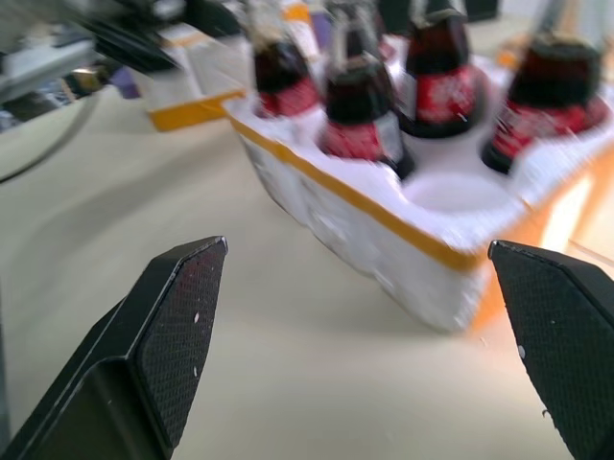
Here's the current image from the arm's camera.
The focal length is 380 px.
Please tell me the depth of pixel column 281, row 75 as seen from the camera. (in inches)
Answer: 11 in
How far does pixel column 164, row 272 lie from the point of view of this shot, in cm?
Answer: 7 cm
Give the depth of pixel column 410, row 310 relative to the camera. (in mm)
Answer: 254 mm
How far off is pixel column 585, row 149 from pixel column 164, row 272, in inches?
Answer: 9 in
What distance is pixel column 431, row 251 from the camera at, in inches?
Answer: 7 in
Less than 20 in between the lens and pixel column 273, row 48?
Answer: yes
